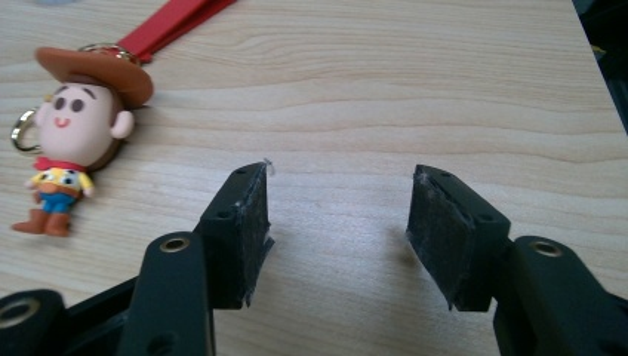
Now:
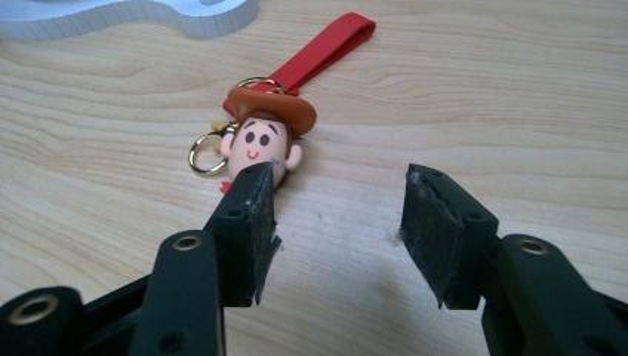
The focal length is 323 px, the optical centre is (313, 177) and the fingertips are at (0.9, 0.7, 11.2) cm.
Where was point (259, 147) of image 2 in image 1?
[71, 113]
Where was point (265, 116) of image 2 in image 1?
[83, 80]
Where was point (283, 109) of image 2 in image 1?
[103, 70]
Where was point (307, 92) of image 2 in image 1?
[162, 58]
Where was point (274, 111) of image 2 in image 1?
[92, 74]
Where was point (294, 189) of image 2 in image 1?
[131, 160]
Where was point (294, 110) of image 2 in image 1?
[117, 72]
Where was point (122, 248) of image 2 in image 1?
out of view
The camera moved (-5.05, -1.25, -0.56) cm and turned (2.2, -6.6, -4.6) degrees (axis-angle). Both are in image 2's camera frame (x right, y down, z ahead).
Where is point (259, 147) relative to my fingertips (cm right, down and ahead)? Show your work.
Match in image 1: (71, 113)
Lens distortion: small
With the camera's turn undone = (71, 113) rotated by (-2.2, 6.6, 4.6) degrees = (131, 114)
Parallax in x = 131 - 259 = -128 px
Pixels from centre = 131 - 313 = -182 px
Depth = (focal length * move right - pixels from centre * move ahead) / parallax = (323 * (-5.05) - (-182) * (-0.56)) / (-128) = (-1631.15 - 101.92) / (-128) = -1733.07 / (-128) = 13.5 cm
Right of the camera = (x - centre x) * depth / focal length = (259 - 313) * 13.5 / 323 = -2.3 cm
Down from the camera = (y - centre y) * depth / focal length = (147 - 177) * 13.5 / 323 = -1.3 cm
From the fingertips = (right, down, depth) - fingertips = (-2.3, -1.3, 13.5) - (0.9, 0.7, 11.2) = (-3.2, -2.0, 2.3) cm
If I closed now, would that point be between the fingertips? no
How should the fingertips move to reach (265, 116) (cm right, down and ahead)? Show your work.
Match in image 1: (83, 80)
Lens distortion: small
With the camera's turn undone = (83, 80) rotated by (-2.2, 6.6, 4.6) degrees = (144, 84)
Parallax in x = 144 - 265 = -121 px
Pixels from centre = 144 - 313 = -169 px
Depth = (focal length * move right - pixels from centre * move ahead) / parallax = (323 * (-5.05) - (-169) * (-0.56)) / (-121) = (-1631.15 - 94.64) / (-121) = -1725.79 / (-121) = 14.3 cm
Right of the camera = (x - centre x) * depth / focal length = (265 - 313) * 14.3 / 323 = -2.1 cm
Down from the camera = (y - centre y) * depth / focal length = (116 - 177) * 14.3 / 323 = -2.7 cm
From the fingertips = (right, down, depth) - fingertips = (-2.1, -2.7, 14.3) - (0.9, 0.7, 11.2) = (-3.0, -3.4, 3.1) cm
If I closed now, would that point be between the fingertips? no
